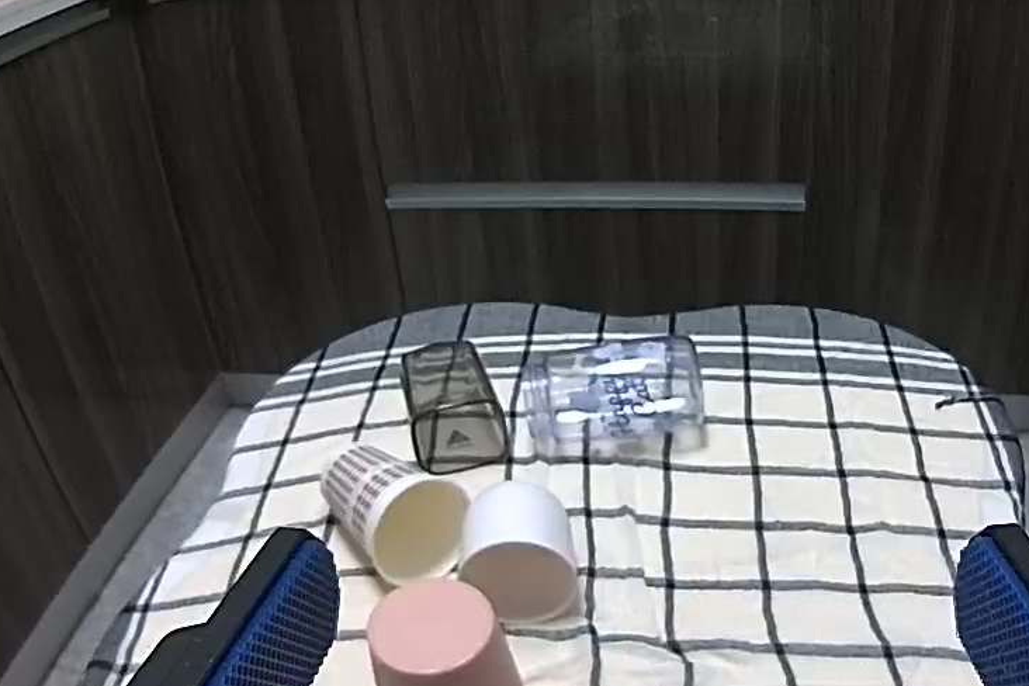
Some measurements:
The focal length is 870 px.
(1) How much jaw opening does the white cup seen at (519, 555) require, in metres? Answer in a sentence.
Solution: The white cup seen at (519, 555) has a width of 0.060 metres.
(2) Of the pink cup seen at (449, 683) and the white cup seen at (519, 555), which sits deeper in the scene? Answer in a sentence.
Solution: In this photo, of the pink cup seen at (449, 683) and the white cup seen at (519, 555), the more distant one is the white cup.
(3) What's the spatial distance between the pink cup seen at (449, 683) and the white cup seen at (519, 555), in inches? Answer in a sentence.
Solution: The actual distance between the pink cup seen at (449, 683) and the white cup seen at (519, 555) is close to 5.0 inches.
